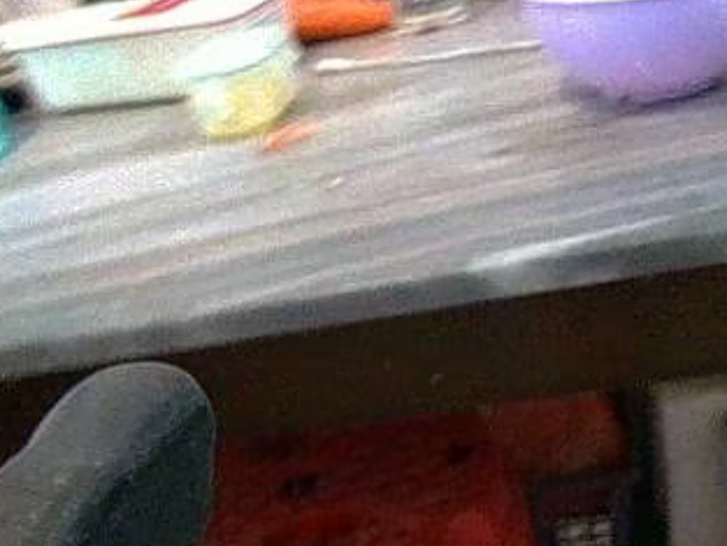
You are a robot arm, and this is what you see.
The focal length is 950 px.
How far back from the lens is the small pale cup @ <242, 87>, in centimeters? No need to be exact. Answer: 57
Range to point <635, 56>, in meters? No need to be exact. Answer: 0.45
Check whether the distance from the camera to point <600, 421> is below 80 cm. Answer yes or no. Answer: no
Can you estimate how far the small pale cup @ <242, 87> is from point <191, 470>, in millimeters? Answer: 490
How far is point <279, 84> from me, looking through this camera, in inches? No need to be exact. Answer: 23
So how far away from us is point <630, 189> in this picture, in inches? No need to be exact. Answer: 16
